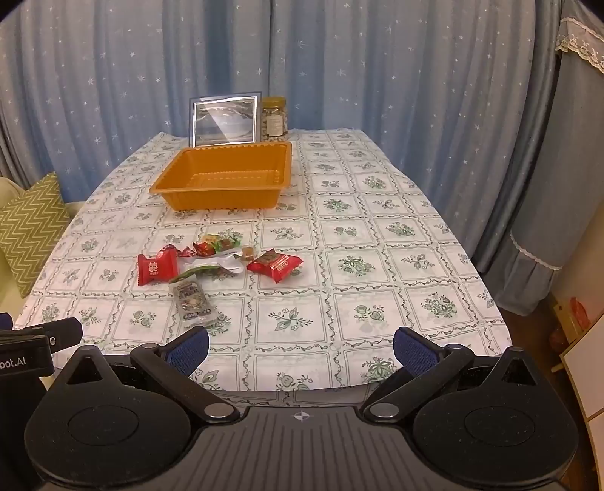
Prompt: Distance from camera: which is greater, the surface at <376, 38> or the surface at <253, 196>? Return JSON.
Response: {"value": "surface at <376, 38>"}

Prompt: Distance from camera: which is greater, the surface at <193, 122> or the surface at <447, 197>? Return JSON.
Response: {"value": "surface at <447, 197>"}

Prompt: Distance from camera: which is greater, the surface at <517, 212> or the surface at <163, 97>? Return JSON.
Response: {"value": "surface at <517, 212>"}

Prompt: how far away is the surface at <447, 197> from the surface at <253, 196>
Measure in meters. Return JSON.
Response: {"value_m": 1.180}

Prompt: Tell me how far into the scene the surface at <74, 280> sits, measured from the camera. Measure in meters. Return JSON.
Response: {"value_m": 0.378}

